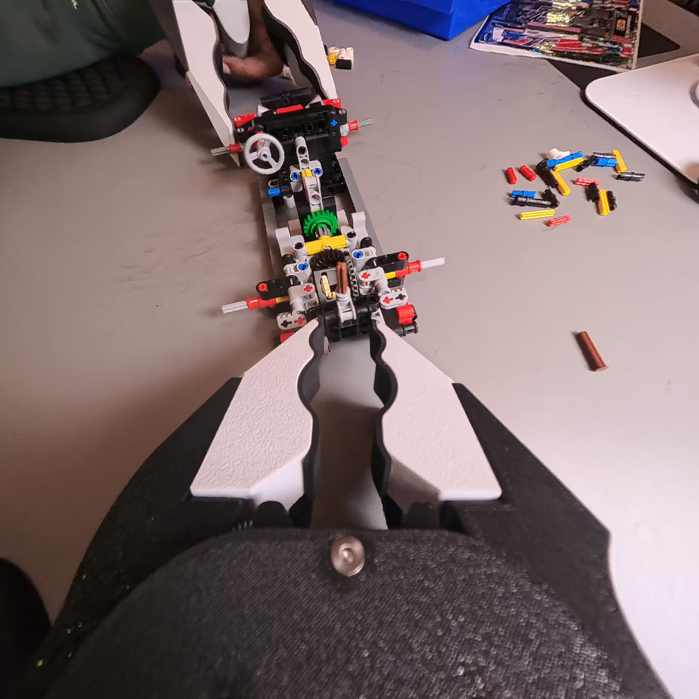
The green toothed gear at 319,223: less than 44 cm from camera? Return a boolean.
True

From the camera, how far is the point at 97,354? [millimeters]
180 mm

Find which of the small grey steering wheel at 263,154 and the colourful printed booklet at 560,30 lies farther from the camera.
The colourful printed booklet

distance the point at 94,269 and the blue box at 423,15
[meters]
0.416 m

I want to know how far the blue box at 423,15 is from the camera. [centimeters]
31.7 cm

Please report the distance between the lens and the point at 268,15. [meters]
0.220 m

